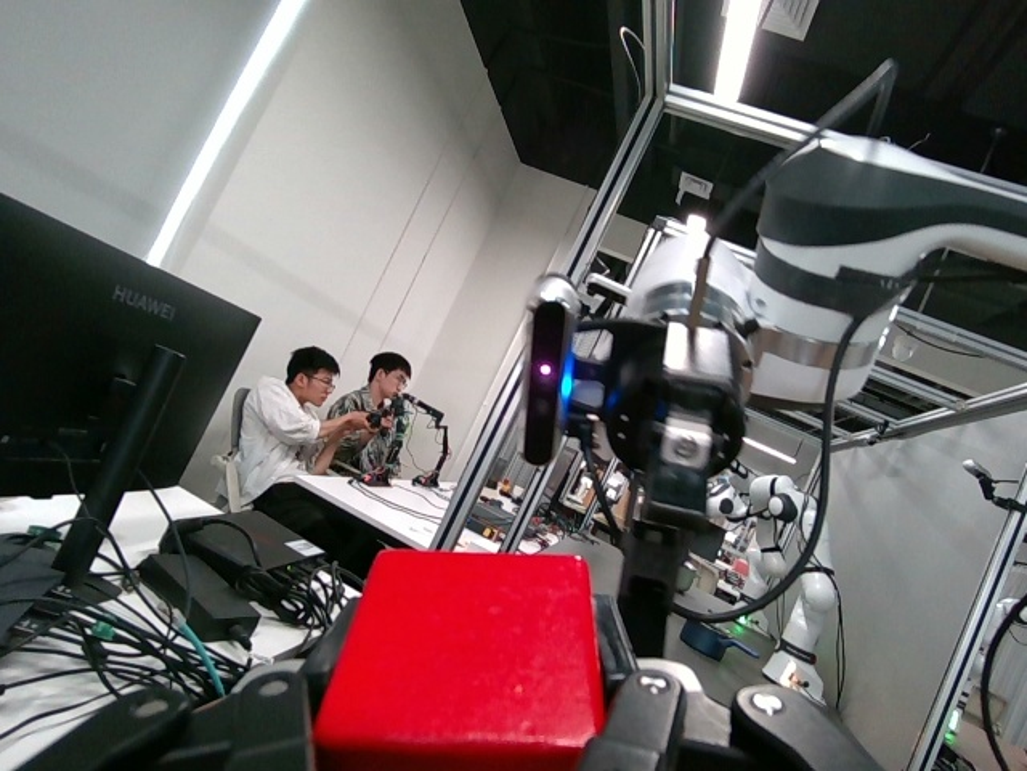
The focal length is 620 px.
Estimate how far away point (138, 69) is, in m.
2.209
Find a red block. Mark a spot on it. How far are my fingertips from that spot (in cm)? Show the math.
Where the fingertips would meet: at (479, 628), depth: about 16.4 cm
Red block: at (469, 667), depth: about 11.5 cm
Forward = object depth - fingertip depth = 11.5 - 16.4 = -4.9 cm
Right of the fingertips: about 0.1 cm
Down from the fingertips: about -1.1 cm
Total distance = sqrt(forward^2 + right^2 + down^2) = sqrt((-4.9)^2 + 0.1^2 + (-1.1)^2) = 5.0 cm
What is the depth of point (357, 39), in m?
3.069
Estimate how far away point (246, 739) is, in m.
0.095
